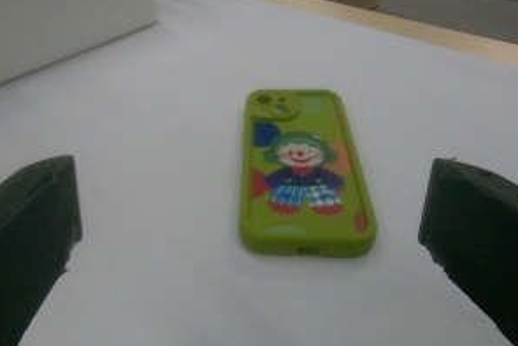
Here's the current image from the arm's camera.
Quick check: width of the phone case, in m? about 0.073 m
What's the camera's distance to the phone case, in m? about 0.223 m
